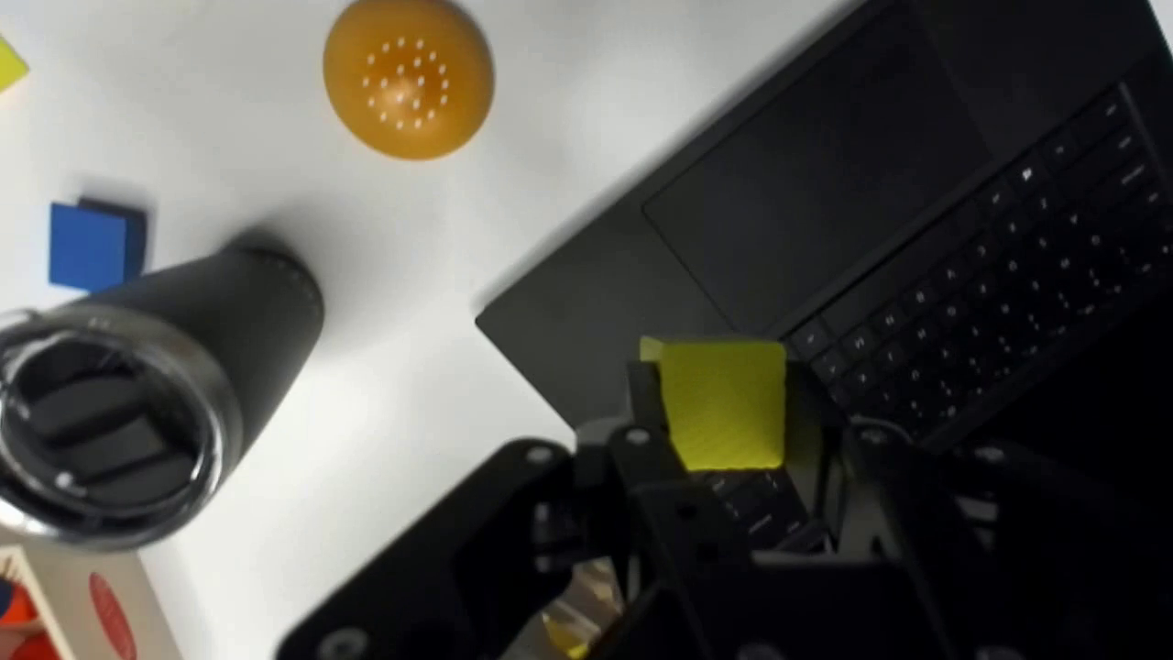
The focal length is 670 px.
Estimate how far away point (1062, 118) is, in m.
0.334
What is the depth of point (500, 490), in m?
0.109
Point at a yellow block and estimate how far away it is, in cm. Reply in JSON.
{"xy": [722, 377], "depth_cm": 15.6}
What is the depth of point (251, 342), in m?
0.222
